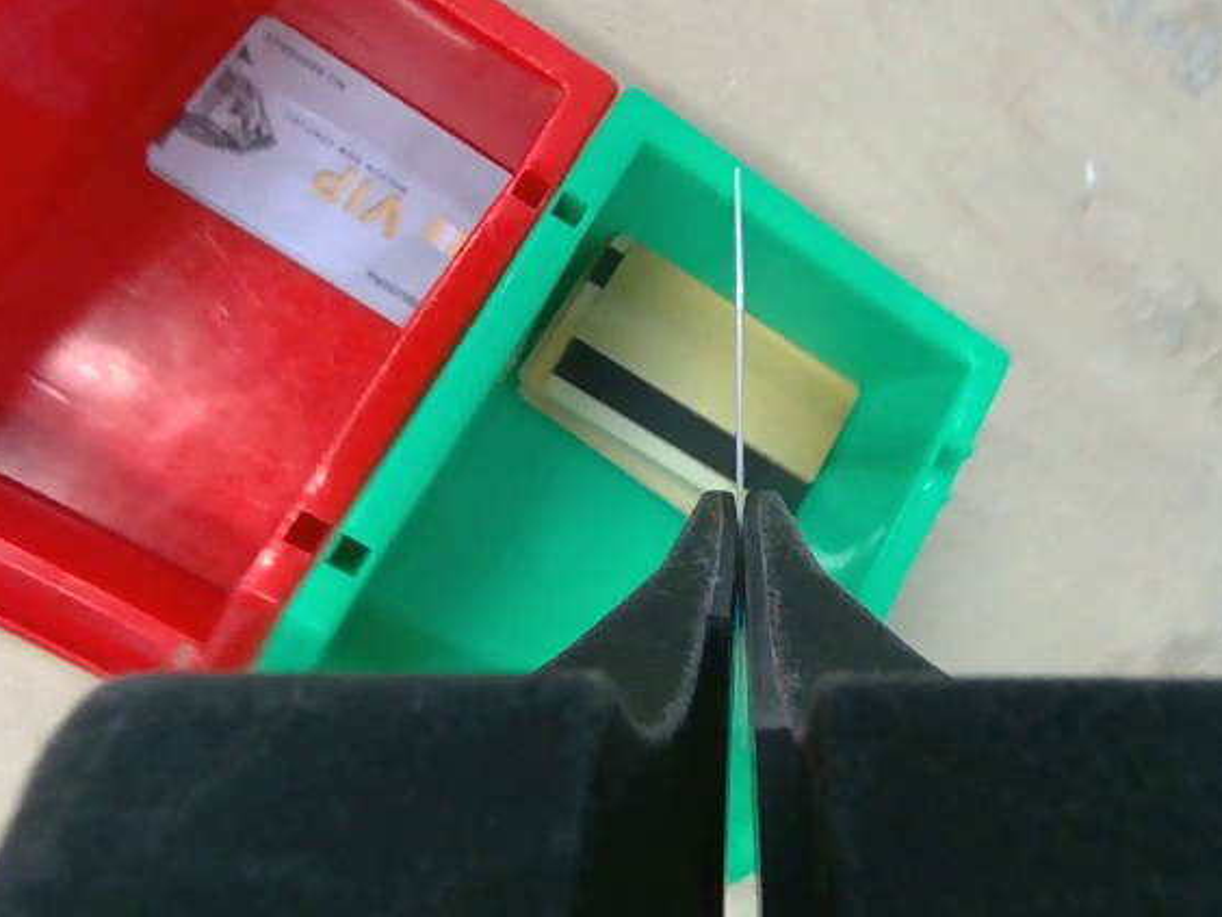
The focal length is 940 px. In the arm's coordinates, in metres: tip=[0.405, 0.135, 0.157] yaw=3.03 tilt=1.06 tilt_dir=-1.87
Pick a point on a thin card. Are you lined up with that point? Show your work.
Thin card: pixel (295, 148)
Going straight down, the gripper lands at: (593, 523)
Offset right in the picture ≈ -0.087 m
Offset up in the picture ≈ 0.104 m
Picture right, in the arm's axes = (cos(yaw), sin(yaw)) = (cos(3.03), sin(3.03)) = (-0.994, 0.111)
Picture up, in the arm's axes = (-sin(yaw), cos(yaw)) = (-0.111, -0.994)
Move = offset right × picture right + offset up × picture up = -0.087 × (-0.994, 0.111) + 0.104 × (-0.111, -0.994) = (0.075, -0.113) m
New position = tip + move = (0.405, 0.135) + (0.075, -0.113) = (0.480, 0.022) m
Length of the move = √(0.075² + (-0.113)²) = 0.136 m
Lined up (within 0.02 m)? 0.136 ≥ 0.02, so no
